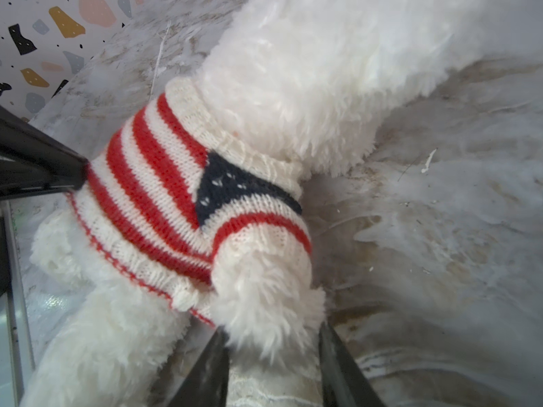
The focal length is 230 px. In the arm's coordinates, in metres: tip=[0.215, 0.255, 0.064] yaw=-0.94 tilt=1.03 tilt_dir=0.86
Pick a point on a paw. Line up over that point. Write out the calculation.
Paw: at (268, 303)
Where the gripper would land: (271, 335)
Gap right in the image ≈ 0.007 m
Gap up in the image ≈ 0.008 m
Image right, in the arm's axes = (cos(yaw), sin(yaw)) = (cos(-0.94), sin(-0.94)) = (0.590, -0.808)
Image up, in the arm's axes = (-sin(yaw), cos(yaw)) = (0.808, 0.590)
Move = gap right * image right + gap up * image up = 0.007 * (0.590, -0.808) + 0.008 * (0.808, 0.590) = (0.011, -0.001) m
Target = tip + move = (0.215, 0.255) + (0.011, -0.001) = (0.226, 0.254) m
Distance to move = sqrt(0.011^2 + (-0.001)^2) = 0.011 m
Lined up before moving (within 0.02 m)? 0.011 < 0.02, so yes
